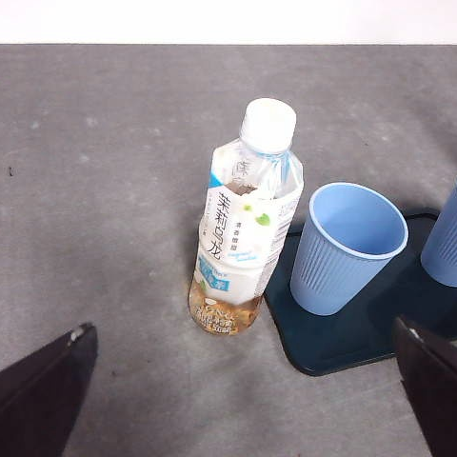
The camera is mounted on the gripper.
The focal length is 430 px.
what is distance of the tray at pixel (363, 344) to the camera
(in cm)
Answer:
about 39.5 cm
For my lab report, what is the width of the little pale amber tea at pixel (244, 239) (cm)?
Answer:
about 5.9 cm
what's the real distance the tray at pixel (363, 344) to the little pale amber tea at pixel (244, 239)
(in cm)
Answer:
about 18.3 cm
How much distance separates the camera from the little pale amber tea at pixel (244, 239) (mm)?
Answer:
about 284 mm
